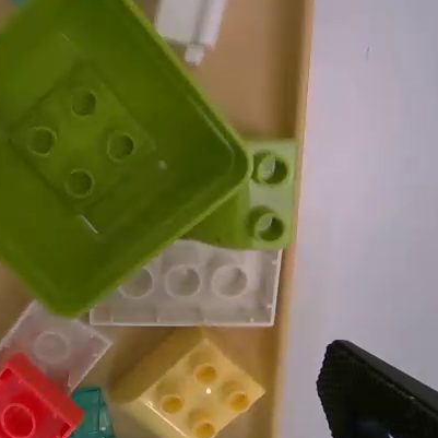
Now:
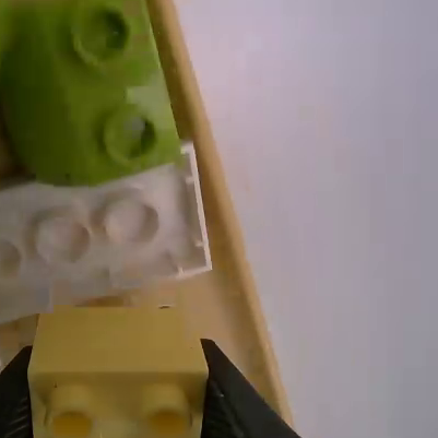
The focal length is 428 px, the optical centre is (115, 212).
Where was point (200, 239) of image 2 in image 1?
[270, 303]
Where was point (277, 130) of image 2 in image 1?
[338, 246]
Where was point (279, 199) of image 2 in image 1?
[323, 295]
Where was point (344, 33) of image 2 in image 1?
[401, 198]
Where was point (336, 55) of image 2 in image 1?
[392, 210]
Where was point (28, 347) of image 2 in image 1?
on the gripper
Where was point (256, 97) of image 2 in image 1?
[330, 220]
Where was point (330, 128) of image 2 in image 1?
[373, 257]
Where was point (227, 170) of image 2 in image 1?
[295, 262]
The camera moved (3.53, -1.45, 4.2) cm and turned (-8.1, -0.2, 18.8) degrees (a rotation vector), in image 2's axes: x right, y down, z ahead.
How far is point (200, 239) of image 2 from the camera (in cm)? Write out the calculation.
In image 1: (270, 303)
Lens distortion: small
Corrected for the turn = (270, 303) rotated by (8.1, 0.2, -18.8) degrees = (281, 188)
Parallax in x = 281 - 200 = 81 px
Pixels from centre = 281 - 115 = 166 px
Depth = (focal length × move right - pixels from centre × move ahead) / parallax = (428 × 3.53 - 166 × 4.2) / 81 = (1510.84 - 697.2) / 81 = 813.64 / 81 = 10.0 cm
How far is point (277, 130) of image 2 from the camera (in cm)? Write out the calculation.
In image 1: (338, 246)
Lens distortion: small
Corrected for the turn = (338, 246) rotated by (8.1, 0.2, -18.8) degrees = (331, 112)
Parallax in x = 331 - 277 = 54 px
Pixels from centre = 331 - 115 = 216 px
Depth = (focal length × move right - pixels from centre × move ahead) / parallax = (428 × 3.53 - 216 × 4.2) / 54 = (1510.84 - 907.2) / 54 = 603.64 / 54 = 11.2 cm
